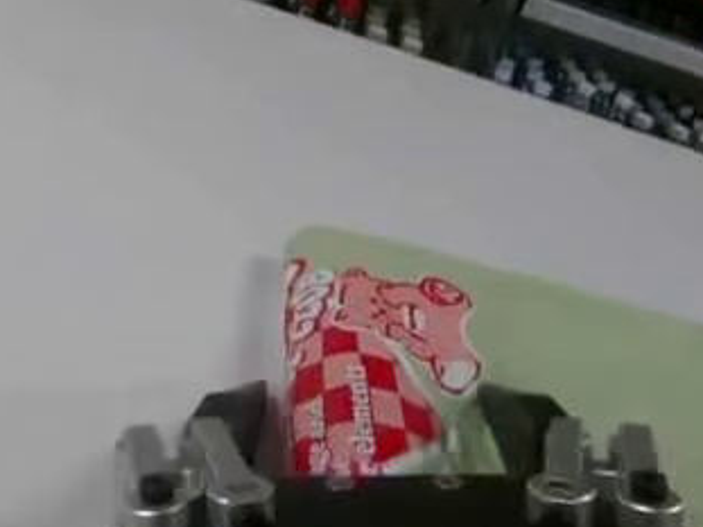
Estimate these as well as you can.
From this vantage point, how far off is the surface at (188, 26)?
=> Roughly 43.8cm.
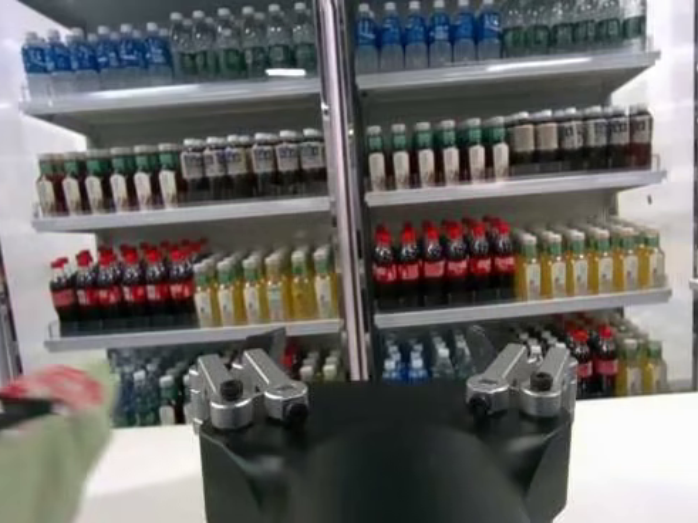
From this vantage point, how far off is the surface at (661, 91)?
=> Roughly 133.0cm.
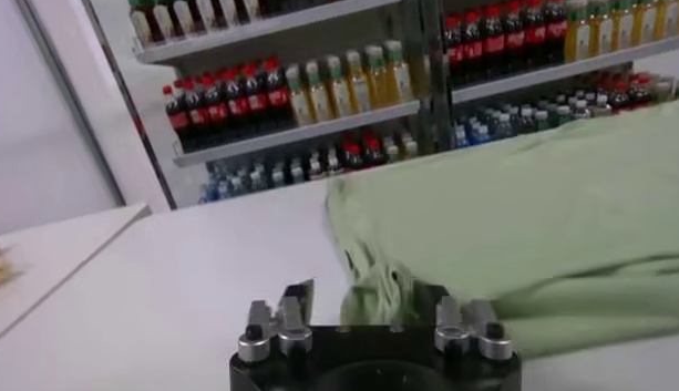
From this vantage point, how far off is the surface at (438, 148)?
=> Roughly 124.5cm.
